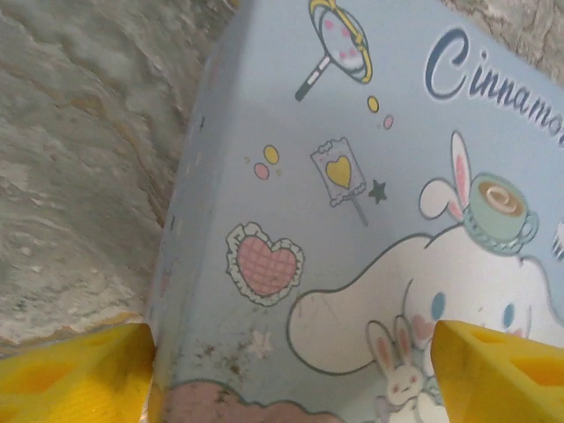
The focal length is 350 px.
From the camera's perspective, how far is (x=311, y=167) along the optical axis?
0.273 feet

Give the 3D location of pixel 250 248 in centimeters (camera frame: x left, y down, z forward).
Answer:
(0.8, 0.8, 7.7)

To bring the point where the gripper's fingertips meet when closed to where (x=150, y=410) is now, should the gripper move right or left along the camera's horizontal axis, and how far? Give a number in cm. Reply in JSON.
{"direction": "left", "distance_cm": 3.3}

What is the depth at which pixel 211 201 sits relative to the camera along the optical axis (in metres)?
0.07

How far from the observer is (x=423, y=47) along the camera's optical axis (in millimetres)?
95

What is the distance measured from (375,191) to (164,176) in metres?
0.09

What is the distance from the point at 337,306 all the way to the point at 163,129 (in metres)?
0.10

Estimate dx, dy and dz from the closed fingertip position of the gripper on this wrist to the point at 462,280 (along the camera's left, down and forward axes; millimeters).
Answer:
(-52, -14, 11)

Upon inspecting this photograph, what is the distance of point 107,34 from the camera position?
0.12 meters

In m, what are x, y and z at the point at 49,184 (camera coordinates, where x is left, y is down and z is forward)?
(0.082, -0.010, 0.119)

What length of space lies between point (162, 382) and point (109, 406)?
0.037 ft

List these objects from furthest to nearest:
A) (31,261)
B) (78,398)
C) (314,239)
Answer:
(31,261) > (314,239) > (78,398)

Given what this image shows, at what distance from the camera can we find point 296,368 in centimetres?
8.1

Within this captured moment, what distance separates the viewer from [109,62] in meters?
0.12

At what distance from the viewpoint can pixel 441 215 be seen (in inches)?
3.94

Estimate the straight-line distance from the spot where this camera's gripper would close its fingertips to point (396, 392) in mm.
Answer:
32

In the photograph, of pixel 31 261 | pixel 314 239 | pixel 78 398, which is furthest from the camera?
pixel 31 261

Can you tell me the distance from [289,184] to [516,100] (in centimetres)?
8.7

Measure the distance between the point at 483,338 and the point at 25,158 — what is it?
14.7cm

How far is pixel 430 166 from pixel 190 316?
2.95 inches

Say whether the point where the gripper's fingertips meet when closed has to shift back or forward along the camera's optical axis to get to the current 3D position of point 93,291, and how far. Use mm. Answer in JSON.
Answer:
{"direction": "forward", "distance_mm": 33}

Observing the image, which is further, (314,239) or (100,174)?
(100,174)

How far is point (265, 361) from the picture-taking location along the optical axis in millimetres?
78

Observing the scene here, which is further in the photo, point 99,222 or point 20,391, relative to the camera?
point 99,222

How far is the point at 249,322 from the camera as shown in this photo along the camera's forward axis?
77mm

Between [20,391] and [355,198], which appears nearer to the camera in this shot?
[20,391]

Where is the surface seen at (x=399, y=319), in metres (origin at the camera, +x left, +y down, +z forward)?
(-0.031, 0.029, 0.094)
